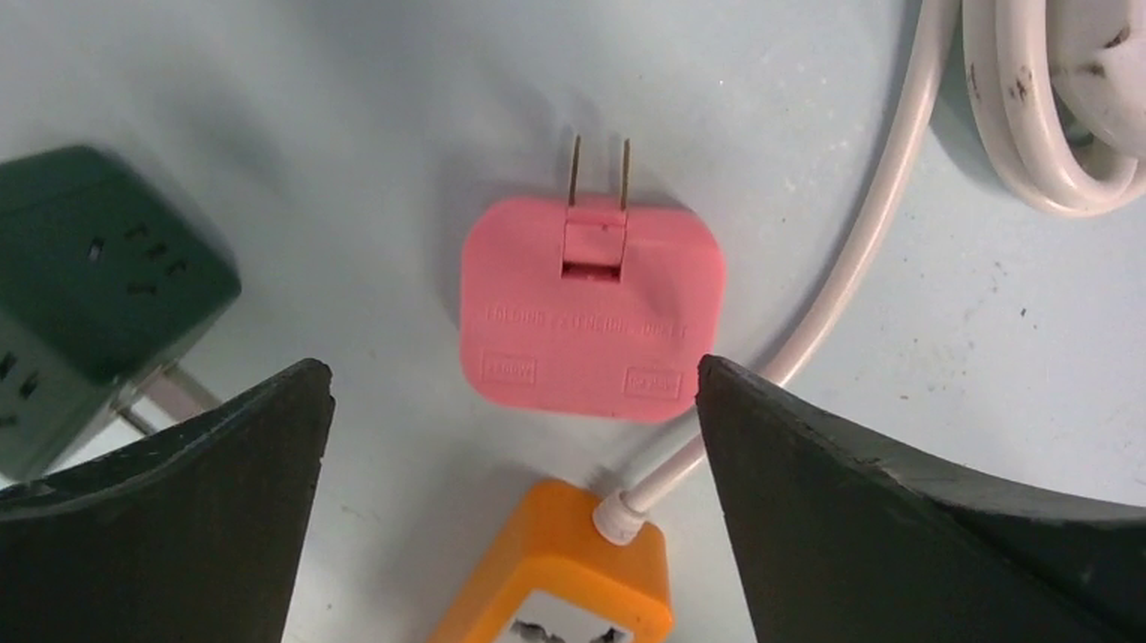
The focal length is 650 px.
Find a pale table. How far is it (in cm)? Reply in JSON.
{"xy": [324, 74], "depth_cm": 16.4}
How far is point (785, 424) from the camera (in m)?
0.10
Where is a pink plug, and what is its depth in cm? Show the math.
Pixel: (594, 305)
Edge pixels: (461, 268), (723, 299)
Size in the image = √((723 - 461)² + (299 - 268)²) = 264 px
Real size ≈ 6.6 cm
Distance from the camera = focal length × real size / size in the image = 650 × 6.6 / 264 = 16.2 cm
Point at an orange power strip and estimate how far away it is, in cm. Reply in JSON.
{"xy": [549, 589], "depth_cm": 18.2}
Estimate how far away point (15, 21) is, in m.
0.17
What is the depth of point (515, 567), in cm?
18.1
